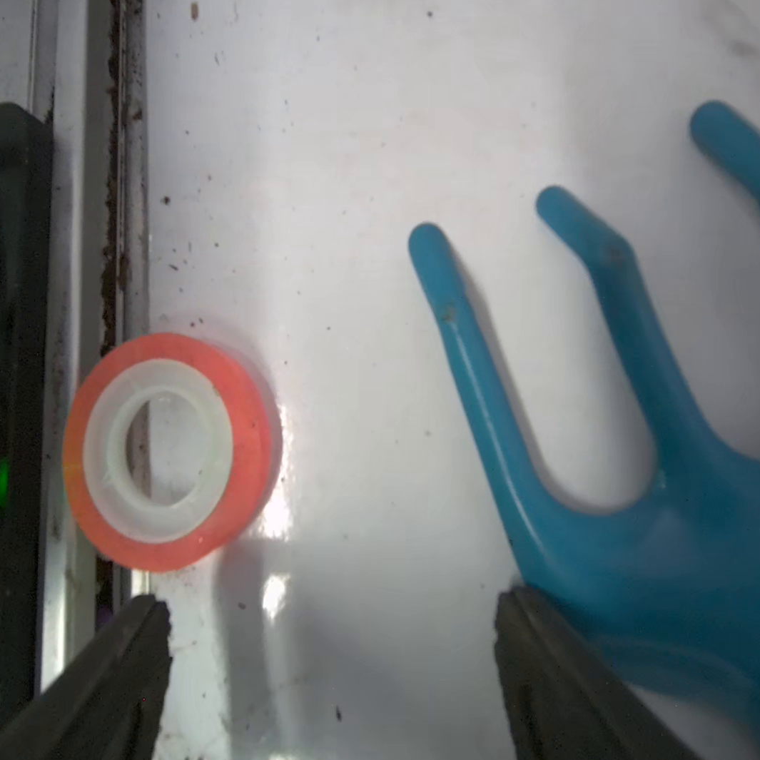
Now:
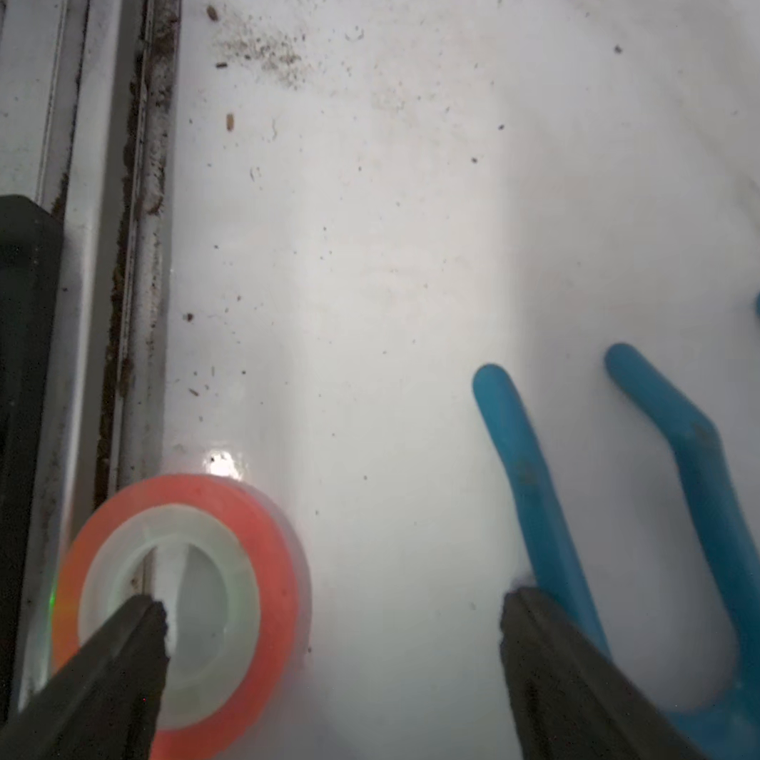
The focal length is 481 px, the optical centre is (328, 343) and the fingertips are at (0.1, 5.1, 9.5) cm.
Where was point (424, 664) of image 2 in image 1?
[384, 485]
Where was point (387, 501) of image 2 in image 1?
[347, 347]
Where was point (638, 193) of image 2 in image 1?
[595, 24]
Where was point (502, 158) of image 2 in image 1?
[457, 8]
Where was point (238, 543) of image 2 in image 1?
[213, 388]
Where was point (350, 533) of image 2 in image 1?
[315, 378]
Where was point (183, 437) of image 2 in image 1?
[167, 308]
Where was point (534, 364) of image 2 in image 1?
[484, 207]
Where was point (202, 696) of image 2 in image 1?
[187, 515]
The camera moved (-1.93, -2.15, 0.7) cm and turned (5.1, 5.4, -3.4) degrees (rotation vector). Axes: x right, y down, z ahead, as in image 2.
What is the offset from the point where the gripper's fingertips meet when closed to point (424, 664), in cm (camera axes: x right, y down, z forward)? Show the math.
Match in image 1: (384, 485)
Lens distortion: small
Without the rotation = (384, 485) rotated by (-5.1, -5.4, 3.4) degrees = (329, 534)
Shift in y = 534 - 664 = -130 px
Pixels from centre = 534 - 343 = 191 px
Depth = (focal length * move down - pixels from centre * move ahead) / shift = (481 * (-2.15) - 191 * 0.7) / (-130) = (-1034.15 - 133.7) / (-130) = -1167.85 / (-130) = 9.0 cm
Right of the camera ~ 1.8 cm
Down from the camera ~ 5.7 cm
Offset = (right, down, depth) - fingertips = (1.8, 5.7, 9.0) - (0.1, 5.1, 9.5) = (1.7, 0.6, -0.5) cm
Would closing now pinch that exact spot? yes
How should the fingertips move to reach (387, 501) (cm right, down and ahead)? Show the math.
Match in image 1: (347, 347)
Lens distortion: small, but non-square pixels can throw off triangulation
Depth ~ 10.5 cm
Right of the camera ~ 1.3 cm
Down from the camera ~ 3.2 cm
Offset = (right, down, depth) - fingertips = (1.3, 3.2, 10.5) - (0.1, 5.1, 9.5) = (1.2, -1.9, 1.0) cm
Would closing now pinch that exact spot? no
